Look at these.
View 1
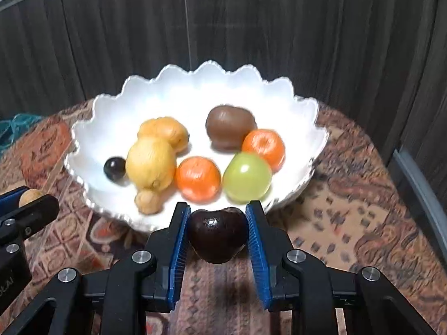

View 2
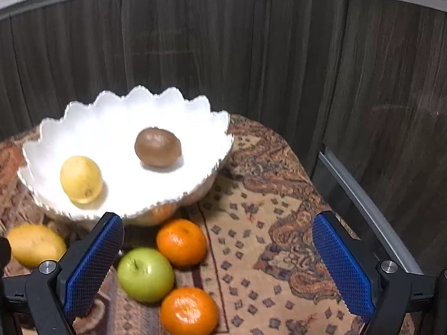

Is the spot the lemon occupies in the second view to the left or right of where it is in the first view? left
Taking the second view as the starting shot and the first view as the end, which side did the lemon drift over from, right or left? left
